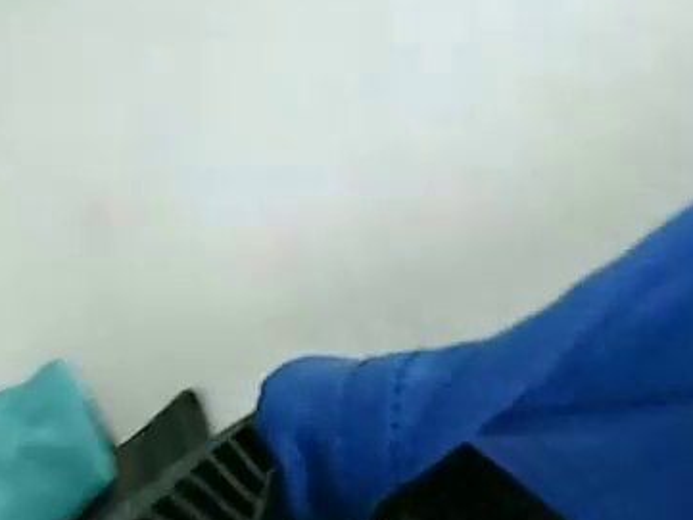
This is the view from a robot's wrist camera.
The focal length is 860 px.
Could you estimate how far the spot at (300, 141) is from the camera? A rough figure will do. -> Around 34 centimetres.
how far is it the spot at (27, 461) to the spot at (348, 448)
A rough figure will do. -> Looks like 19 centimetres.
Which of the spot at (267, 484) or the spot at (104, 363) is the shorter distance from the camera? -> Pretty sure it's the spot at (267, 484).
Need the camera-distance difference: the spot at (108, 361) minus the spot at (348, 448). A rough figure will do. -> The gap is 23 centimetres.
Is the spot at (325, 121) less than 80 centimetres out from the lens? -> yes
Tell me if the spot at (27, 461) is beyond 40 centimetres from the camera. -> no
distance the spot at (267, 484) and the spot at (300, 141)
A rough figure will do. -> 24 centimetres or so.
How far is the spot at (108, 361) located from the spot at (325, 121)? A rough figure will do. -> They're about 13 centimetres apart.
